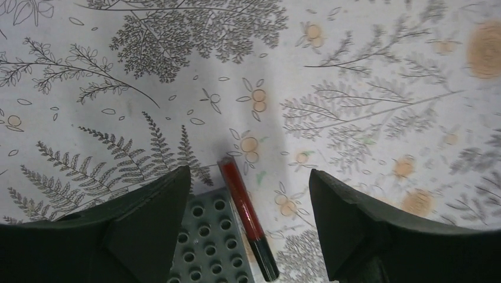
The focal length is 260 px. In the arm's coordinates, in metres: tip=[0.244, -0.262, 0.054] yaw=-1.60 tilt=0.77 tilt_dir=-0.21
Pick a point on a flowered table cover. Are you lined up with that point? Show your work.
Flowered table cover: pixel (345, 88)
Spot straight below the gripper: (239, 163)
Error right in the picture ≈ 0.082 m
Error up in the picture ≈ 0.055 m
Picture right, in the arm's axes = (cos(yaw), sin(yaw)) = (cos(-1.60), sin(-1.60)) = (-0.029, -1.000)
Picture up, in the arm's axes = (-sin(yaw), cos(yaw)) = (1.000, -0.029)
Move = error right × picture right + error up × picture up = 0.082 × (-0.029, -1.000) + 0.055 × (1.000, -0.029) = (0.053, -0.084) m
Goal = tip + move = (0.244, -0.262) + (0.053, -0.084) = (0.297, -0.346) m
Length of the move = √(0.053² + (-0.084)²) = 0.099 m
Lined up (within 0.02 m)? 0.099 ≥ 0.02, so no
